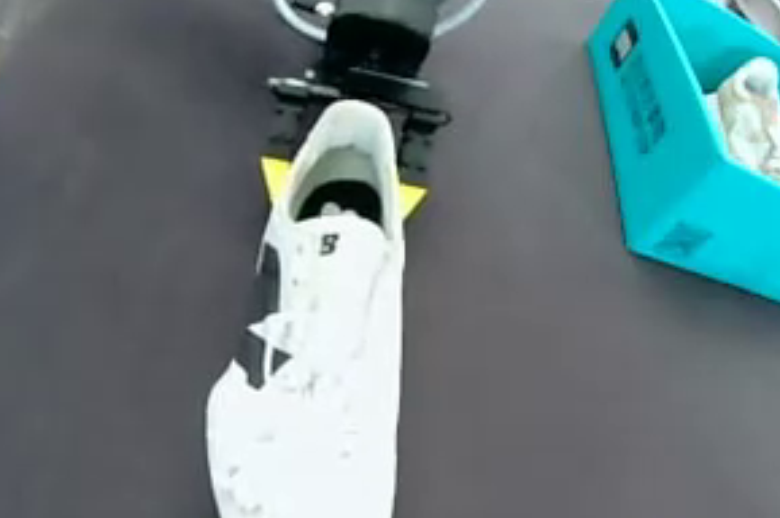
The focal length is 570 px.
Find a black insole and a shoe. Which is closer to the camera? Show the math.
Black insole: pixel (354, 198), depth ≈ 37.0 cm
Shoe: pixel (306, 400), depth ≈ 27.8 cm
Depths: 27.8 < 37.0
Closer: shoe
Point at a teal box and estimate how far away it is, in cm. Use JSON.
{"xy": [708, 217], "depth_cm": 44.9}
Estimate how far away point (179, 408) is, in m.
0.322
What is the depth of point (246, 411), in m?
0.278
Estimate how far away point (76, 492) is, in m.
0.278
